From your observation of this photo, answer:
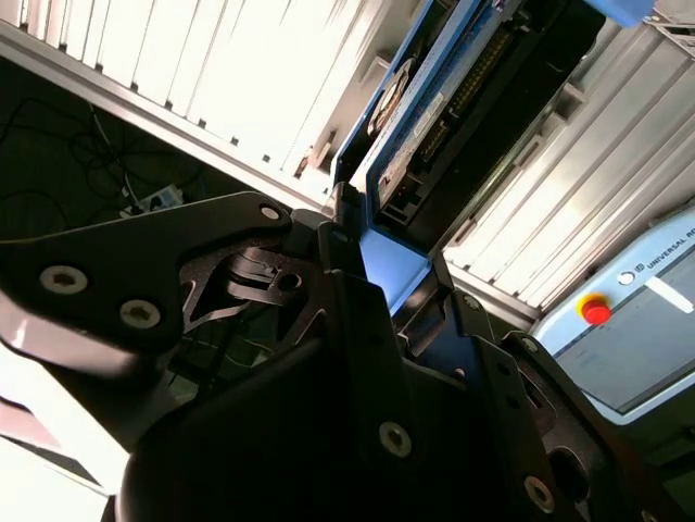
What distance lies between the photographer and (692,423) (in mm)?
1842

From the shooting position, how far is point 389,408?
0.235 feet

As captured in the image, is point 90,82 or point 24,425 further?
point 90,82

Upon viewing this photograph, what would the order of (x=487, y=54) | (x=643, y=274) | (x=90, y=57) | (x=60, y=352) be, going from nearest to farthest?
(x=60, y=352) → (x=487, y=54) → (x=90, y=57) → (x=643, y=274)

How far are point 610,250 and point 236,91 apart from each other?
0.475 m

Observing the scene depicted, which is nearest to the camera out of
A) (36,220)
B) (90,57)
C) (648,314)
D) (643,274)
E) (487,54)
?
(487,54)

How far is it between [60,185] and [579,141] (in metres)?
1.569

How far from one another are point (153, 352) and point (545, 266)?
0.550 metres

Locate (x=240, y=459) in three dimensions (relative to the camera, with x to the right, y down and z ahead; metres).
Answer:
(-0.015, 0.028, 0.060)

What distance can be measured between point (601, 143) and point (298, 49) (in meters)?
0.335

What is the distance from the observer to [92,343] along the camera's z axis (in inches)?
2.47

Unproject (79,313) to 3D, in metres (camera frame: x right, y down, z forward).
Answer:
(-0.040, 0.008, 0.064)

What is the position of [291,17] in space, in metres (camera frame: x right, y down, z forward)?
(-0.053, -0.236, 0.418)

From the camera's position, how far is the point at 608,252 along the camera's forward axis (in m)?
0.520

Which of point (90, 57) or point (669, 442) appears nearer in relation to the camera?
point (90, 57)

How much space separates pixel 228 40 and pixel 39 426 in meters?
0.441

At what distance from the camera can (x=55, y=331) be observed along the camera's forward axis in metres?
0.062

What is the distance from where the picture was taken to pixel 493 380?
3.65 inches

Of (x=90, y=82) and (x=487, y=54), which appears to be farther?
(x=90, y=82)

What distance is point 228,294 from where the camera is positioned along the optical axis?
0.349 feet

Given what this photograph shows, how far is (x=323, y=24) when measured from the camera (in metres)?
0.419

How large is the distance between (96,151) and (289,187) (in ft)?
3.848

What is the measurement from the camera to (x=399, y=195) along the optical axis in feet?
0.442
